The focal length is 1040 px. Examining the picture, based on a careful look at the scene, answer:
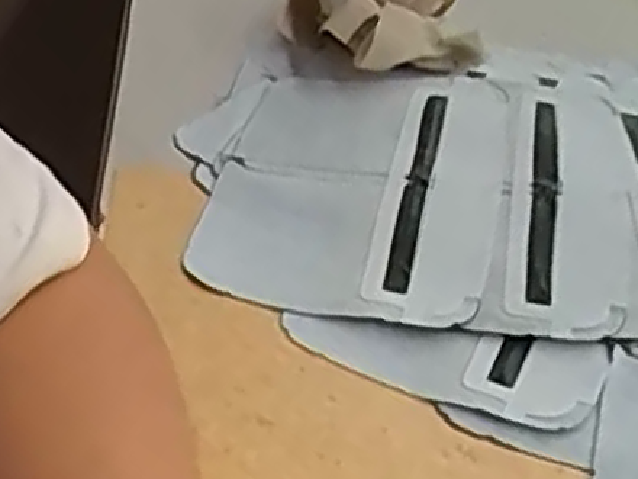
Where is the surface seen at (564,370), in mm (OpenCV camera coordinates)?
(98, 53, 418)

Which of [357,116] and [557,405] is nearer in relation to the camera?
[557,405]

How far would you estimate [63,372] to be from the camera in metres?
0.292

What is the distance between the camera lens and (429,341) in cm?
43.0

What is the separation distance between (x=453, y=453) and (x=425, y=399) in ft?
0.091

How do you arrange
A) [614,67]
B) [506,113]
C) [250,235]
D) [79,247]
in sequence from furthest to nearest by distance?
[614,67], [506,113], [250,235], [79,247]

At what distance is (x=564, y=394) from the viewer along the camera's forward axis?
40.9 centimetres

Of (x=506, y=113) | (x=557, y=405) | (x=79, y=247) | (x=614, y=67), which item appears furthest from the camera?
(x=614, y=67)

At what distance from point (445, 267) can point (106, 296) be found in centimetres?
18.1

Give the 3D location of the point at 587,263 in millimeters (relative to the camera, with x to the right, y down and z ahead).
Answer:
(118, 11, 464)

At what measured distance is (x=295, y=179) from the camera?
19.89 inches

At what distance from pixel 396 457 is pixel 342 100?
244 mm

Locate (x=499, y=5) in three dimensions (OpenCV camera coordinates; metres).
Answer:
(0.155, -0.200, 0.914)

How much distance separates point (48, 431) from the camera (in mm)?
282

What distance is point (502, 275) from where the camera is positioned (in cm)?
45.0

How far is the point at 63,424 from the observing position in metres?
0.280

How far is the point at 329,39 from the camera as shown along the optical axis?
623 millimetres

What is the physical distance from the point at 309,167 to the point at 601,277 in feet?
0.485

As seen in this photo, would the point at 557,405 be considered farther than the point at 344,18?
No

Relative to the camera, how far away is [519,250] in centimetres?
46.1

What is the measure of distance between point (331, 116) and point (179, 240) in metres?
0.127

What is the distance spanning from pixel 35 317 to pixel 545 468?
196 mm

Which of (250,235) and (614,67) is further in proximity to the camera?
(614,67)
